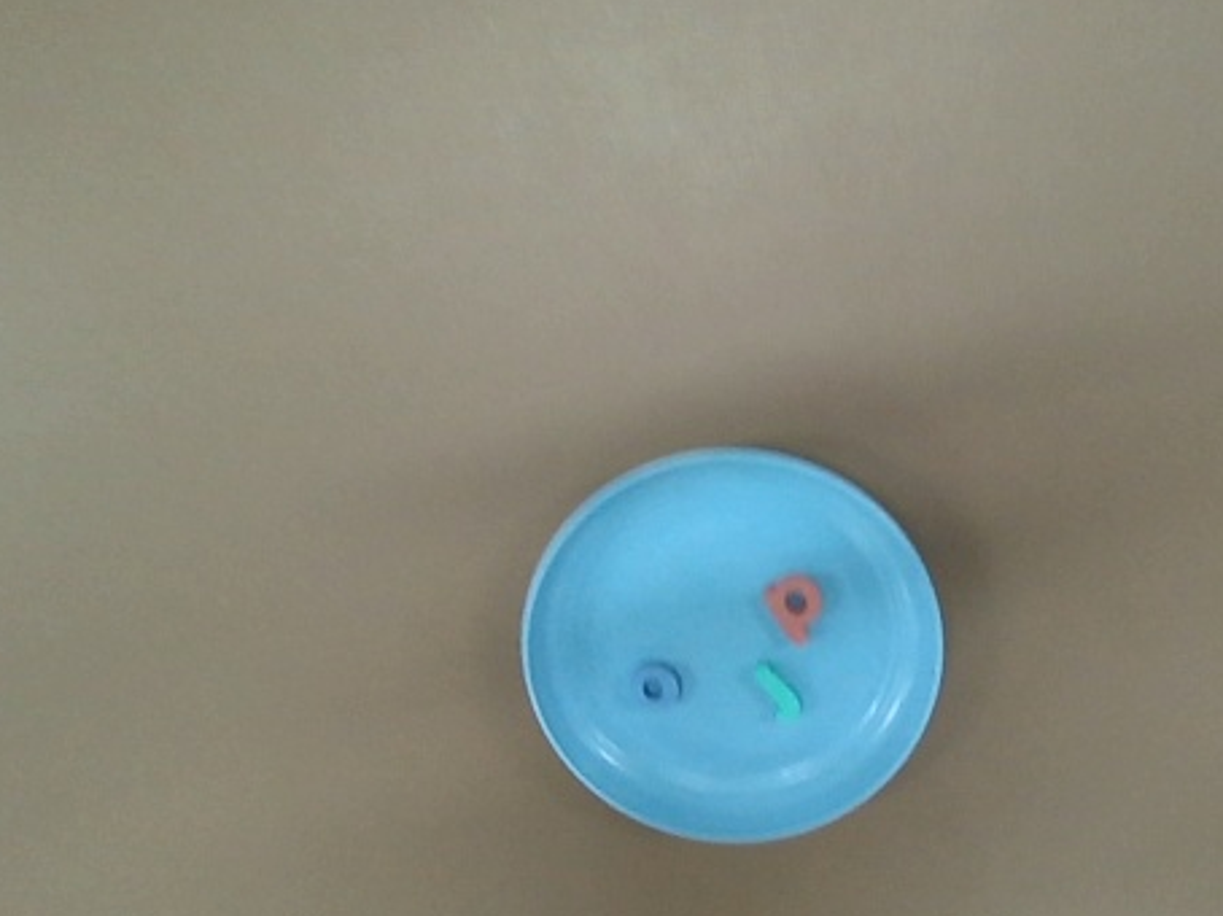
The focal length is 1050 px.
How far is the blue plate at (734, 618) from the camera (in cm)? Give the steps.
Actual size ~ 19.6 cm
Edges: (523, 646), (941, 646)
Size in pixels = 941 - 523 = 418 px
Distance from the camera = focal length * actual size / size in pixels = 1050 * 19.6 / 418 = 49.2 cm
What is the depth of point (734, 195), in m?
0.45
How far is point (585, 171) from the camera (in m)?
0.45
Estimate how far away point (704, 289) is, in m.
0.47
